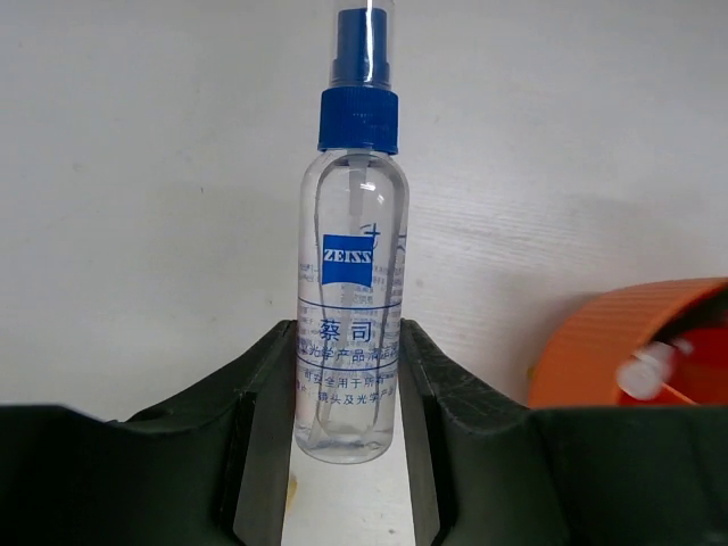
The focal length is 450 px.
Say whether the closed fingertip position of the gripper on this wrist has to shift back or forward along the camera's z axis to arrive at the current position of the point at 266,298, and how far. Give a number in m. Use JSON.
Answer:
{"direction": "forward", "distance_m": 0.107}

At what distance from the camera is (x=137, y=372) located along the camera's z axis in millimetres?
248

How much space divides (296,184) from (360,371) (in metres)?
0.167

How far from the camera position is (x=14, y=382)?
0.242 metres

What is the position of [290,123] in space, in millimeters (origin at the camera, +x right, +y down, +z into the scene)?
(-45, -92, 261)

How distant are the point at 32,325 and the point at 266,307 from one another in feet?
0.422

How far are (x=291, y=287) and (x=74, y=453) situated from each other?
220 mm

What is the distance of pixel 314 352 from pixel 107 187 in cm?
20.0

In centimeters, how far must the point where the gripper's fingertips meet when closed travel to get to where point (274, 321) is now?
11.7

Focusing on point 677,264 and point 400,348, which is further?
point 677,264

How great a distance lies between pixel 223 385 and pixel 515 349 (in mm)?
217

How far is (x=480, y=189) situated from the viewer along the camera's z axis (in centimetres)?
27.1

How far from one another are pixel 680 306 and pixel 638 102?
0.168m

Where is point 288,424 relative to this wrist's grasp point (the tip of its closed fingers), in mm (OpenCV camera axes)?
(-15, 23, -31)

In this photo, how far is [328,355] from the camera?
118mm

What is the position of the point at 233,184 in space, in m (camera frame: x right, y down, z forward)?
(-0.077, -0.055, 0.257)

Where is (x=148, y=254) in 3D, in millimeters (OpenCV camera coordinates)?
(-124, -14, 251)

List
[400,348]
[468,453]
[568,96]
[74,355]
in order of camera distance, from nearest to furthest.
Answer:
1. [468,453]
2. [400,348]
3. [74,355]
4. [568,96]

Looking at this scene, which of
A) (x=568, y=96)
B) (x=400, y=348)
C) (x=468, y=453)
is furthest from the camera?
(x=568, y=96)

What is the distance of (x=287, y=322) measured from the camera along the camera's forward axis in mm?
137

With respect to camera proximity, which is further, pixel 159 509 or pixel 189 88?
pixel 189 88

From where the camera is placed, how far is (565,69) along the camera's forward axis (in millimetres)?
279

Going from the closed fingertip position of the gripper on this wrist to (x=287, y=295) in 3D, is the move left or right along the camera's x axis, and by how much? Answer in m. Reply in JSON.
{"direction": "left", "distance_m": 0.040}

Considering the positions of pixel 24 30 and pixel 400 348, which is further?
pixel 24 30

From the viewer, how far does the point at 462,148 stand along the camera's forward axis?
27.0 centimetres

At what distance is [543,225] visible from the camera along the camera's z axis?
0.273 metres

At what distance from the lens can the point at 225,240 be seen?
25.5 centimetres
